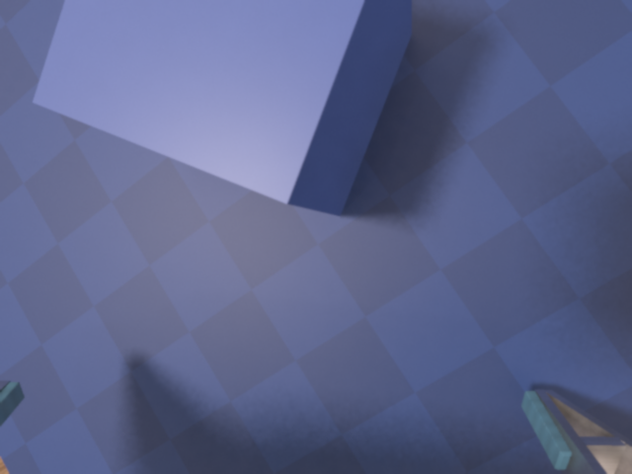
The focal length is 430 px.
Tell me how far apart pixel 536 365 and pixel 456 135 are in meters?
0.06

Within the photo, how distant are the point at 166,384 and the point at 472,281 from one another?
83mm

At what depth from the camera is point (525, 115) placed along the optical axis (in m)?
0.10

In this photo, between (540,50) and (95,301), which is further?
(95,301)

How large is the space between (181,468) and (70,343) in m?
0.05

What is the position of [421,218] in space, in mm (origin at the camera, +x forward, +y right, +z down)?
(102, 25, -4)

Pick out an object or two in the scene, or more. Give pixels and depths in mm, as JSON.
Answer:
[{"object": "cube", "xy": [234, 84], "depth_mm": 63}]

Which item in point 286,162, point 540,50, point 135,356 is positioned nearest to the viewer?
point 286,162

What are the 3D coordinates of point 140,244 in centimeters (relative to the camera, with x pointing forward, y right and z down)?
(11.8, -4.8, 0.2)

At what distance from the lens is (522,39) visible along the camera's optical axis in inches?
3.81

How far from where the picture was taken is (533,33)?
0.10 metres

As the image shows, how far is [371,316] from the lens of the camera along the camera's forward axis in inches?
4.11

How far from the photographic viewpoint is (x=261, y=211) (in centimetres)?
11.0

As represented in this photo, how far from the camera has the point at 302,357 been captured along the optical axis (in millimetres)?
108

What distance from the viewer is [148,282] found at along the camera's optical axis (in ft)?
0.39

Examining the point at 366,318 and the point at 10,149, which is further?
the point at 10,149

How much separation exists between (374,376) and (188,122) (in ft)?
0.24

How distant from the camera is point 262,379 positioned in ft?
0.36
